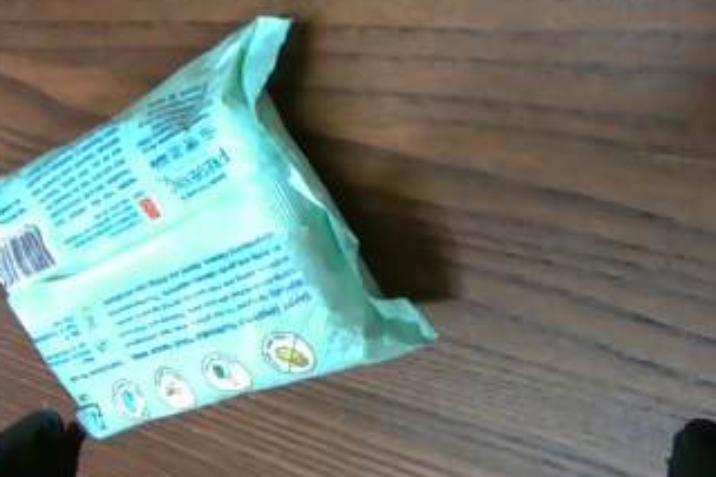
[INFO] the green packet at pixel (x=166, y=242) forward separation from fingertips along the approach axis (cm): 7.2
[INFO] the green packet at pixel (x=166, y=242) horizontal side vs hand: left
